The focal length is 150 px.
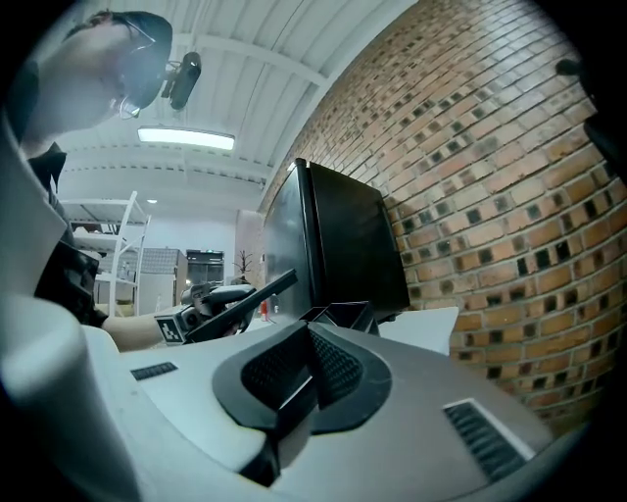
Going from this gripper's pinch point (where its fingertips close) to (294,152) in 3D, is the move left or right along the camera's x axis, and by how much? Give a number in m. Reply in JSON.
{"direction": "left", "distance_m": 0.193}

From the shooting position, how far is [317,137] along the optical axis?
42.32 inches

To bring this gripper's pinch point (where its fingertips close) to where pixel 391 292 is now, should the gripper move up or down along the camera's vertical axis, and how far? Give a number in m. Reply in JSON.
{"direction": "down", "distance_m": 0.085}

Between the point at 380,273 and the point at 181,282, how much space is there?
3.674m

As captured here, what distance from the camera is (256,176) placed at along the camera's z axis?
2.525 meters

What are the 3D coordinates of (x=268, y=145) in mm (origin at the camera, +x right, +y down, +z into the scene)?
(-659, -1566, 1926)

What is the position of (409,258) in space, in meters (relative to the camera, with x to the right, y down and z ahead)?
(0.363, 0.035, 0.498)

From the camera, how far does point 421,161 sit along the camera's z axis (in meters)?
0.444

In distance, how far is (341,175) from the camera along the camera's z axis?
1.529 feet

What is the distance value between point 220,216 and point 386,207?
593.5 cm

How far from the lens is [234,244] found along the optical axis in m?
5.263

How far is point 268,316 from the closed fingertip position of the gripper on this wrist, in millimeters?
538

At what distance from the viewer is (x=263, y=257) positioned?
2217mm

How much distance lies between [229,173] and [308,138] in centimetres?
190.4

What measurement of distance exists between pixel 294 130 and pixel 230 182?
1662mm

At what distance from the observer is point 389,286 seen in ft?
1.408

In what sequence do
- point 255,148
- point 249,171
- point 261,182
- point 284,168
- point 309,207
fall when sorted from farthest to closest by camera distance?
1. point 261,182
2. point 249,171
3. point 255,148
4. point 284,168
5. point 309,207

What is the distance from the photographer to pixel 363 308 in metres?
0.193

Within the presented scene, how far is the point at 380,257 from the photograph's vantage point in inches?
17.52

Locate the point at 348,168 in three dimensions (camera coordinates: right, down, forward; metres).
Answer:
(0.207, -0.469, 0.782)

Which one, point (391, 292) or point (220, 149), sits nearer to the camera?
point (391, 292)

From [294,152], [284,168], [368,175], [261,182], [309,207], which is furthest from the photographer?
[261,182]

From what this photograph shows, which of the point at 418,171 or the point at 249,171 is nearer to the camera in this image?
the point at 418,171

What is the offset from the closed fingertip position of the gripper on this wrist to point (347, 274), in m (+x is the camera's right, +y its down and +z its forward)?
(0.093, 0.009, 0.249)

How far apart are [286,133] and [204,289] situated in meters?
2.258

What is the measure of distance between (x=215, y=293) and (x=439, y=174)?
2.405 feet
